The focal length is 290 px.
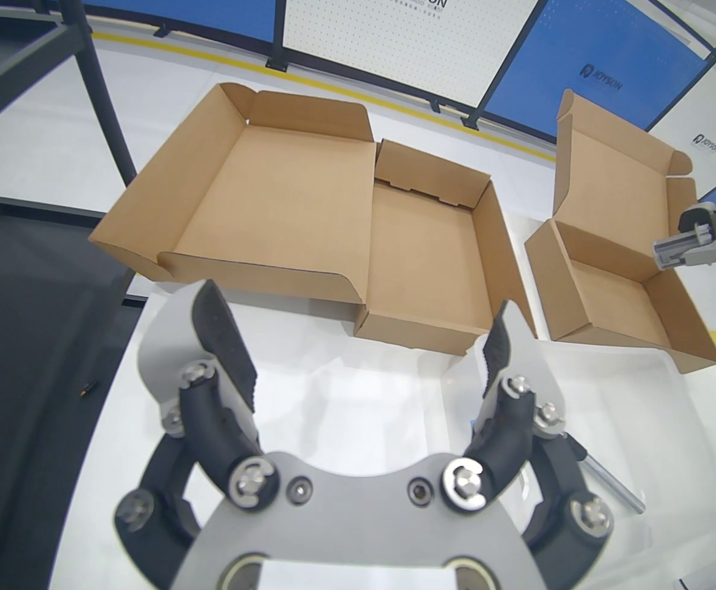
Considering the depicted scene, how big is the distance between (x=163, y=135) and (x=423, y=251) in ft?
4.861

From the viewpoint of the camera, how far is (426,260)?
448 mm

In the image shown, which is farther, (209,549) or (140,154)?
(140,154)

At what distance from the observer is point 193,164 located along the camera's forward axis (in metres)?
0.339

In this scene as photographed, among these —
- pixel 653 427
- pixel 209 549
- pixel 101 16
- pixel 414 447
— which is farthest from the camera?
pixel 101 16

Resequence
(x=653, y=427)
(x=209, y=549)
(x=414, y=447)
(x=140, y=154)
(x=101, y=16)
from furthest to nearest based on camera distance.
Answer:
(x=101, y=16)
(x=140, y=154)
(x=653, y=427)
(x=414, y=447)
(x=209, y=549)

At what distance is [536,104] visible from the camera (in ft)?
6.931

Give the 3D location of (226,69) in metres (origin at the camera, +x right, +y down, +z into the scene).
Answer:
(-0.816, -1.394, 1.686)

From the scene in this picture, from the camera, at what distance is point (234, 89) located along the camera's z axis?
41.0 centimetres

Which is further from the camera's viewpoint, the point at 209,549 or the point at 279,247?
the point at 279,247

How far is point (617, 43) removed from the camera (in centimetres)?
169.1

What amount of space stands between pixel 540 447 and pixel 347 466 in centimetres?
24.3

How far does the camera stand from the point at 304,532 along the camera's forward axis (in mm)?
56

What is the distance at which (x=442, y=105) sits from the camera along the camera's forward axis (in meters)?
2.175

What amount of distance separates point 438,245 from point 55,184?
1.447m

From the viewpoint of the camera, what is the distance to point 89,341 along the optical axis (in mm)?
452

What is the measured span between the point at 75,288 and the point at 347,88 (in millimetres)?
2097

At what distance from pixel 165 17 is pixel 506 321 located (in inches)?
101.57

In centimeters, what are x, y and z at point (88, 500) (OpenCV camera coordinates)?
(-21.5, 16.4, 21.3)

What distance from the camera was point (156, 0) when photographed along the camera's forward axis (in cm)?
151.4

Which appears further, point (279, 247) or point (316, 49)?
point (316, 49)

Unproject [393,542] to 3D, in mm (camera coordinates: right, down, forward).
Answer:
(7, 48, 55)

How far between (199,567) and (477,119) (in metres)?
2.801
